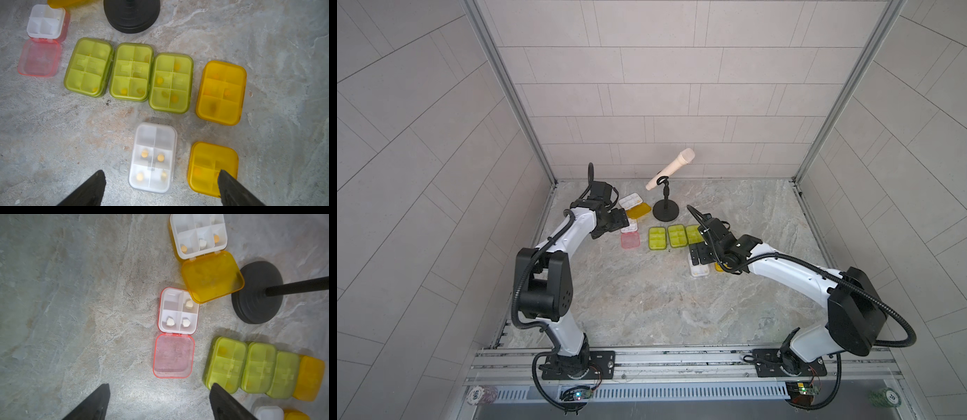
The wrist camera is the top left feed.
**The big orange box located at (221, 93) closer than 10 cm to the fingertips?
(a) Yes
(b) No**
(b)

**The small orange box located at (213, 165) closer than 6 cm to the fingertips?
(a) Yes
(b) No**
(b)

